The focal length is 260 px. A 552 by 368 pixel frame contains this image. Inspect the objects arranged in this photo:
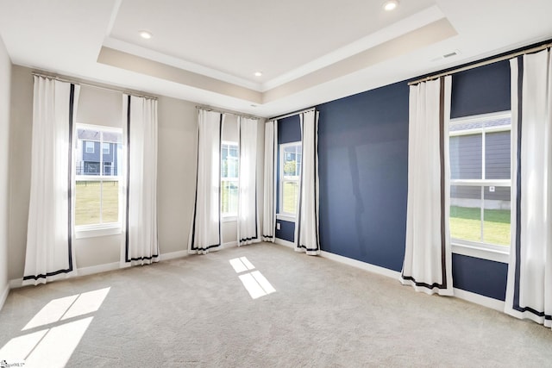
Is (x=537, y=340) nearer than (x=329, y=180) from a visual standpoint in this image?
Yes

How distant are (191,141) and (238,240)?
6.72 feet

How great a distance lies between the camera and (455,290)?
116 inches

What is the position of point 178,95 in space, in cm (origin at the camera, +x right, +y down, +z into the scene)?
(-156, -142, 413)

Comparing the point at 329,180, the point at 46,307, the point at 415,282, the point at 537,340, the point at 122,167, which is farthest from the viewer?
the point at 329,180

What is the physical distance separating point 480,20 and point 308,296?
3.06 m

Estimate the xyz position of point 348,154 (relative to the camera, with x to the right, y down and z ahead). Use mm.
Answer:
(1160, -467, 4098)

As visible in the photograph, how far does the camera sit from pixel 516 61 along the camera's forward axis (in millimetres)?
2498

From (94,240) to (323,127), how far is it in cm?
391

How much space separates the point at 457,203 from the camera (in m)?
3.04

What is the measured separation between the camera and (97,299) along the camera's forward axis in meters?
2.79

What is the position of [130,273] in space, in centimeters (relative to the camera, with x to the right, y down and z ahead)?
(-201, 124, 356)

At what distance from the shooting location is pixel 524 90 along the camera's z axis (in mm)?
2449

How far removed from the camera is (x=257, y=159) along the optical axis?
5453 mm

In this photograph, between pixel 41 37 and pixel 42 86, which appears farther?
pixel 42 86

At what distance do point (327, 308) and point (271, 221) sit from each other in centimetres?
292

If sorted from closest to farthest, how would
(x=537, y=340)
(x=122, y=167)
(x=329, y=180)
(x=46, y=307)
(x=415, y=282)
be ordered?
(x=537, y=340) < (x=46, y=307) < (x=415, y=282) < (x=122, y=167) < (x=329, y=180)

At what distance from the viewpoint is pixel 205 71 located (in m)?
3.85

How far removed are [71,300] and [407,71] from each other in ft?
15.1

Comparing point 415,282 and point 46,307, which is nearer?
point 46,307

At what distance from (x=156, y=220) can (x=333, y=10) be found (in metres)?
3.66

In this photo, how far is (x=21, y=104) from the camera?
121 inches

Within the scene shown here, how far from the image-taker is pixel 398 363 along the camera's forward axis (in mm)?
1879
